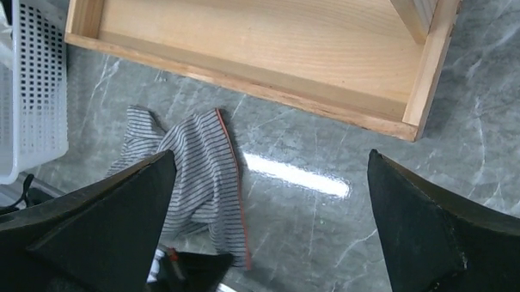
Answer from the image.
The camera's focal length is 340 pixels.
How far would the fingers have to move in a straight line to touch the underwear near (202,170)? My estimate: 36 cm.
